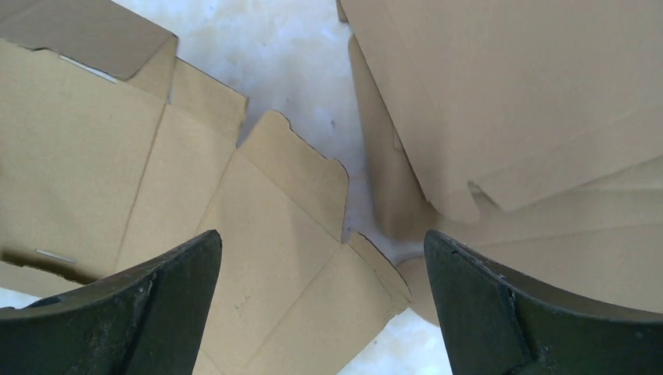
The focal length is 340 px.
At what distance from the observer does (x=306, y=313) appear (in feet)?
0.729

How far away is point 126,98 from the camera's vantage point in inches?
8.02

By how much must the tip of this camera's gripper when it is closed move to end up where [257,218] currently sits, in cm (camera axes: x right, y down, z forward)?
(-4.5, -0.2, 7.3)

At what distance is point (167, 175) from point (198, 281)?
0.137 m

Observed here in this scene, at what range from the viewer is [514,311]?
78 mm

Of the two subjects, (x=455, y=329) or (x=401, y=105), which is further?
(x=401, y=105)

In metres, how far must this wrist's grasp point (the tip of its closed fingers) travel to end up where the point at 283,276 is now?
0.088

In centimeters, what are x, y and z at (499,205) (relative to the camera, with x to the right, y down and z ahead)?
(10.9, 1.0, 21.9)

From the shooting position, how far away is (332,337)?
0.713ft

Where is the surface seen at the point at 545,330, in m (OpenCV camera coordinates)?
(0.043, 0.028, 0.067)

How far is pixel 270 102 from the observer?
280 mm

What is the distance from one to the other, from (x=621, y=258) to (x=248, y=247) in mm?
239

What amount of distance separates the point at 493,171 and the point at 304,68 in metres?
0.164

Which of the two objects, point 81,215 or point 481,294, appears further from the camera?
point 81,215

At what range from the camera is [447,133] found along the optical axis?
0.760 feet

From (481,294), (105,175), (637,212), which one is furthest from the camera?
(105,175)

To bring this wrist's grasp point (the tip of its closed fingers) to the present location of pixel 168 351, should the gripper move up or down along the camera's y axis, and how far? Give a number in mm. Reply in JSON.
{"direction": "down", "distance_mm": 27}

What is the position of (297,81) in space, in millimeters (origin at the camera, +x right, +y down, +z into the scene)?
(-28, -88, 275)

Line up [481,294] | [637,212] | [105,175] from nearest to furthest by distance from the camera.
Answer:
[481,294] < [637,212] < [105,175]

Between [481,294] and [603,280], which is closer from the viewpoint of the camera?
[481,294]

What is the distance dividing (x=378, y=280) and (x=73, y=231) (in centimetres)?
24.0

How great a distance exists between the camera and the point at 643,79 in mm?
204

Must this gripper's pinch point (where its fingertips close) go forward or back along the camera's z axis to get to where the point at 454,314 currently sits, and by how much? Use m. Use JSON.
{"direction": "back", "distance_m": 0.035}

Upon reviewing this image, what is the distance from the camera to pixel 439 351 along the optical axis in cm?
23.6

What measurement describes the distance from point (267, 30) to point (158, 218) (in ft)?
0.578

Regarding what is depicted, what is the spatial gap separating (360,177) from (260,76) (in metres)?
0.121

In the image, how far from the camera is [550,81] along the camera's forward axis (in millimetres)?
218
